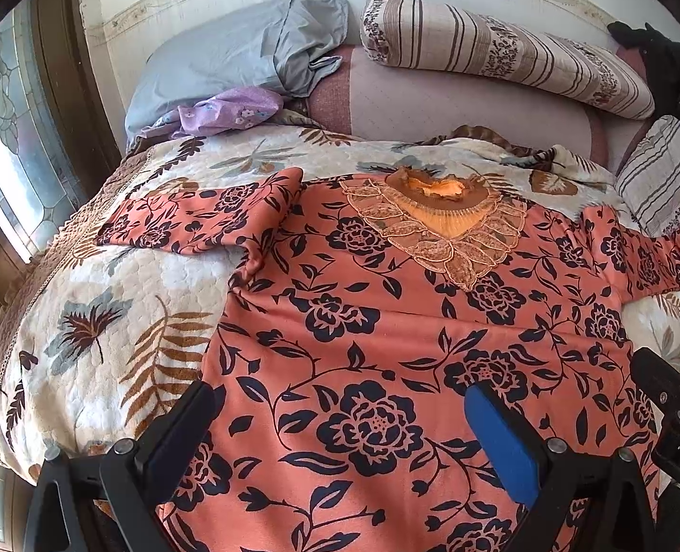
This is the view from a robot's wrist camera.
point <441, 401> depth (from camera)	0.196 m
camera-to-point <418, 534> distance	0.135 m
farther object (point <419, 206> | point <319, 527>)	point <419, 206>
